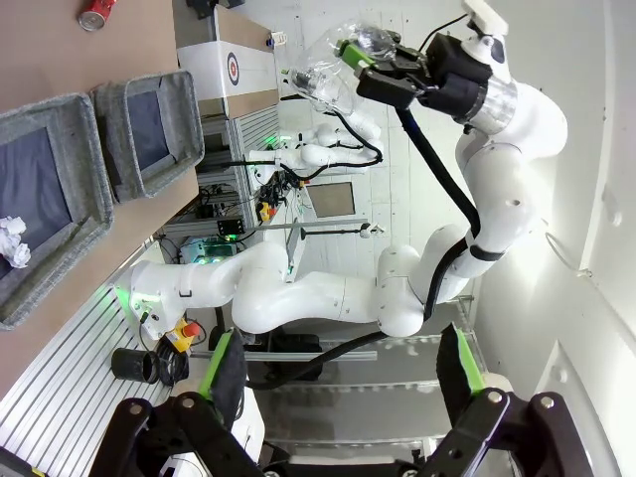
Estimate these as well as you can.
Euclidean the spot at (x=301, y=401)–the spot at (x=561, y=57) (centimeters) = 353.8
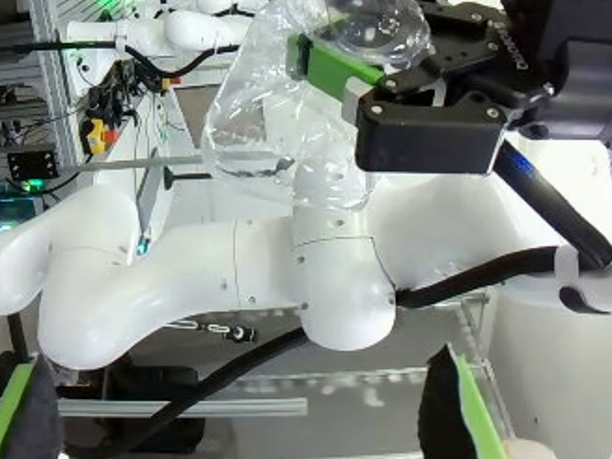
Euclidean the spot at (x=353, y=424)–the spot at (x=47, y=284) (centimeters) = 302.4
